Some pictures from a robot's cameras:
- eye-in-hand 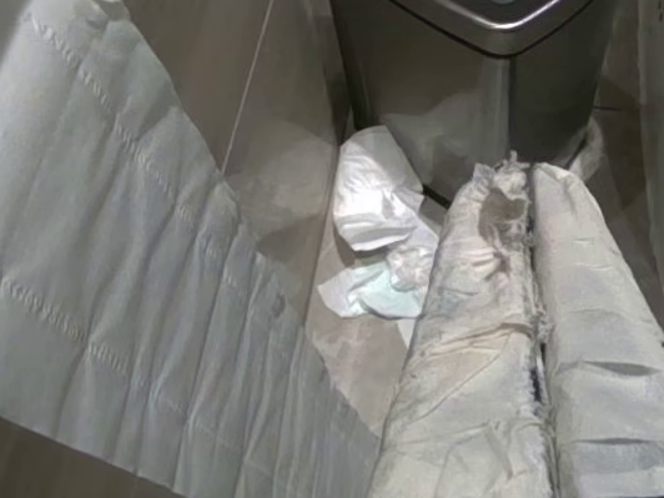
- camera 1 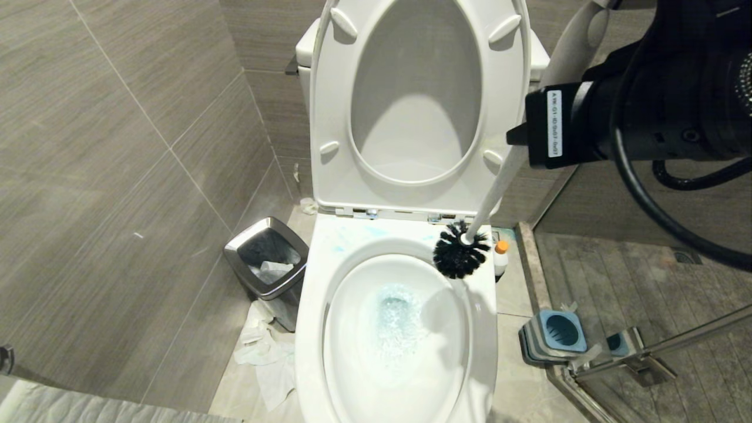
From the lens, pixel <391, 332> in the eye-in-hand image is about 795 millimeters away.
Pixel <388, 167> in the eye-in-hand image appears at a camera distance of 844 millimeters.
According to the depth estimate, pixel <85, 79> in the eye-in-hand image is 200 millimeters from the camera.
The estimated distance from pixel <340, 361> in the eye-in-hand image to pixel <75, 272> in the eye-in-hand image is 594 millimeters.
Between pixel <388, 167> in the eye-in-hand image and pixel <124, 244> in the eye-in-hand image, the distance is 633 millimeters.
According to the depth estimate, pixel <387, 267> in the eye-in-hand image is 811 millimeters from the camera.
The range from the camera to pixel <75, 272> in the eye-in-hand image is 204 millimeters.
